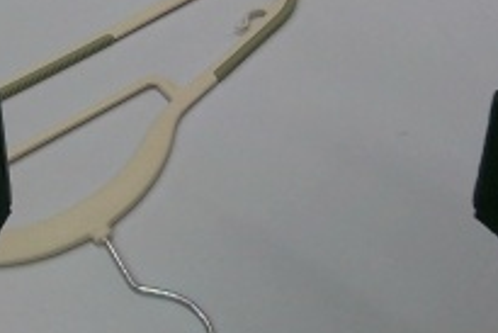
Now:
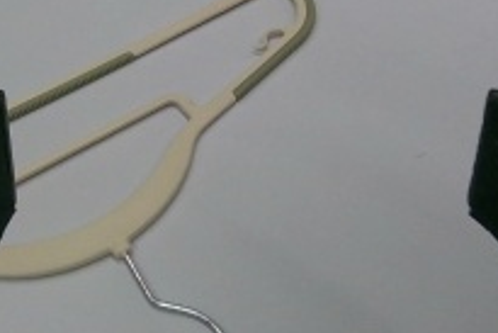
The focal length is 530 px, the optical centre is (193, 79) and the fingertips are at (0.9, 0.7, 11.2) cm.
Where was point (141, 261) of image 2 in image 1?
[122, 246]
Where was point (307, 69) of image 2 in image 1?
[289, 48]
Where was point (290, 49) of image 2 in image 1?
[272, 29]
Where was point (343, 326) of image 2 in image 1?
[328, 308]
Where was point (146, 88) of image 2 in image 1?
[127, 70]
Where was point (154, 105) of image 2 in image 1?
[134, 88]
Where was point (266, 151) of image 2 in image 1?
[248, 132]
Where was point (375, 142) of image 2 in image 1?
[358, 121]
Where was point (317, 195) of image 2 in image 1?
[300, 176]
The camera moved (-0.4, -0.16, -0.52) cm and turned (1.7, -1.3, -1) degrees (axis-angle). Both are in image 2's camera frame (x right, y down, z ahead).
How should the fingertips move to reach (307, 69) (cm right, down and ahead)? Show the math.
In image 1: (289, 48)
Lens distortion: small
With the camera's turn undone = (289, 48) rotated by (-1.7, 1.3, 1) degrees = (302, 65)
Disparity in x = 302 − 307 = -5 px, too small to triangulate
Estimated depth ≈ 31.8 cm
Right of the camera = (x − centre x) × depth ÷ focal length = (307 − 193) × 31.8 ÷ 530 = 6.8 cm
Down from the camera = (y − centre y) × depth ÷ focal length = (69 − 79) × 31.8 ÷ 530 = -0.6 cm
From the fingertips = (right, down, depth) − fingertips = (6.8, -0.6, 31.8) − (0.9, 0.7, 11.2) = (5.9, -1.3, 20.6) cm
Between the fingers? no
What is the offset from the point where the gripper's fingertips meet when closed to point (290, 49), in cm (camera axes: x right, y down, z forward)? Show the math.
In image 1: (272, 29)
Lens distortion: small
With the camera's turn undone = (272, 29) rotated by (-1.7, 1.3, 1) degrees = (285, 46)
Disparity in x = 285 − 290 = -5 px, too small to triangulate
Estimated depth ≈ 33.0 cm
Right of the camera = (x − centre x) × depth ÷ focal length = (290 − 193) × 33.0 ÷ 530 = 6.0 cm
Down from the camera = (y − centre y) × depth ÷ focal length = (49 − 79) × 33.0 ÷ 530 = -1.9 cm
From the fingertips = (right, down, depth) − fingertips = (6.0, -1.9, 33.0) − (0.9, 0.7, 11.2) = (5.1, -2.6, 21.8) cm
Between the fingers? no
